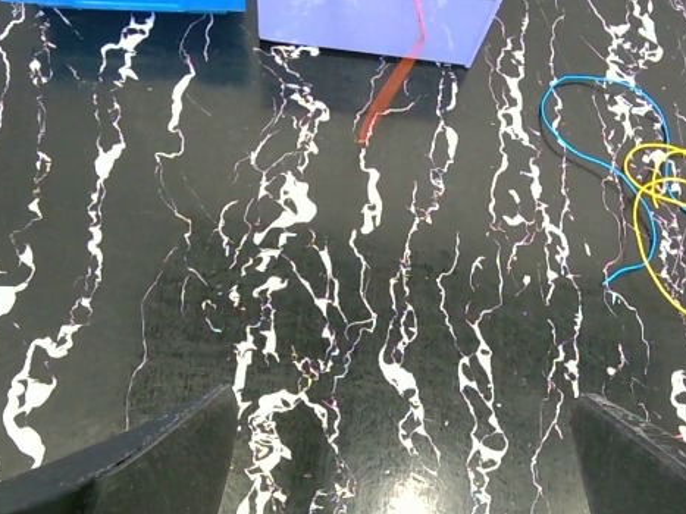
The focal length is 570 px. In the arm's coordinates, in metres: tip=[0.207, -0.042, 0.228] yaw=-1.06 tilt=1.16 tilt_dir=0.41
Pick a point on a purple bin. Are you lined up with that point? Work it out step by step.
Purple bin: pixel (348, 12)
Spot straight below the gripper: (333, 460)
Gap right in the picture ≈ -0.008 m, after correcting for the viewing angle (in raw pixels, the point is right of the landing spot)
Gap up in the picture ≈ 0.304 m
Picture right, in the arm's axes = (cos(yaw), sin(yaw)) = (cos(-1.06), sin(-1.06)) = (0.489, -0.872)
Picture up, in the arm's axes = (-sin(yaw), cos(yaw)) = (0.872, 0.489)
Move = gap right × picture right + gap up × picture up = -0.008 × (0.489, -0.872) + 0.304 × (0.872, 0.489) = (0.261, 0.156) m
Target = tip + move = (0.207, -0.042) + (0.261, 0.156) = (0.468, 0.114) m
Length of the move = √(0.261² + 0.156²) = 0.304 m
Lined up (within 0.02 m)? 0.304 ≥ 0.02, so no
